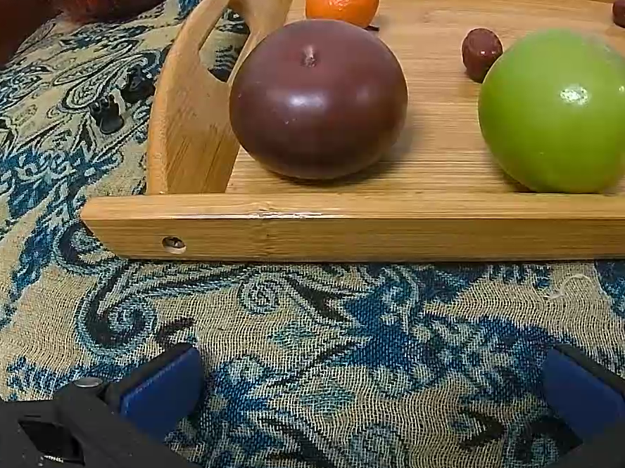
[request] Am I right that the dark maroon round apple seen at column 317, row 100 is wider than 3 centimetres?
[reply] yep
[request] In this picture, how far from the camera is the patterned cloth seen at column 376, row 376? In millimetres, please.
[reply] 150 millimetres
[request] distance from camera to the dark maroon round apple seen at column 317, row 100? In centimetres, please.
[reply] 16.8 centimetres
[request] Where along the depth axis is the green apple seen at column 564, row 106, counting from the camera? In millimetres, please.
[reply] 152 millimetres
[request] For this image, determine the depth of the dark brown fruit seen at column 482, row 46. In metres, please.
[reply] 0.237 metres
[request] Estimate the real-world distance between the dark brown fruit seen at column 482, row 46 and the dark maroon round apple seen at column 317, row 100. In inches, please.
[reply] 4.2 inches
